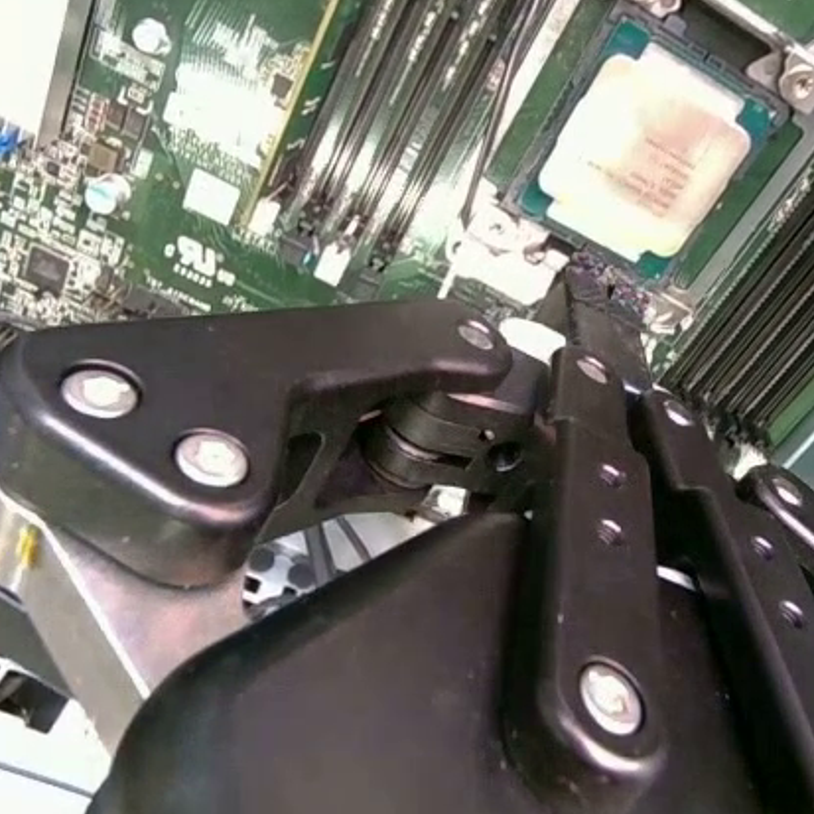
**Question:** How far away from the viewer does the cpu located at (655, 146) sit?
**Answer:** The camera is 194 millimetres from the cpu located at (655, 146).

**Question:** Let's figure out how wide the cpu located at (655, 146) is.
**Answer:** Roughly 44 millimetres.

